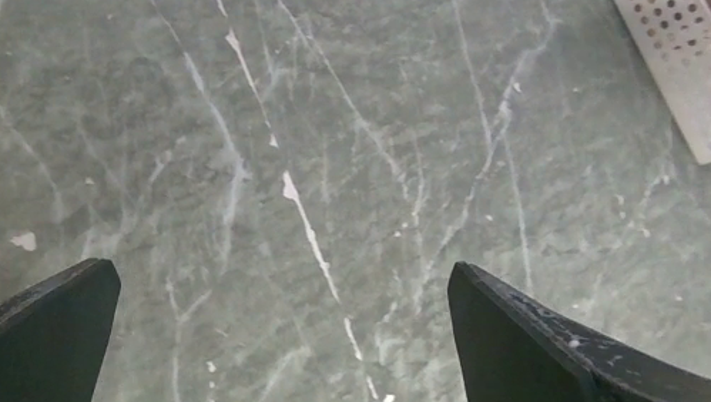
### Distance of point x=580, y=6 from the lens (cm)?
67 centimeters.

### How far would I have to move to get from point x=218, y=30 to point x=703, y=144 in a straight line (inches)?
20 inches.

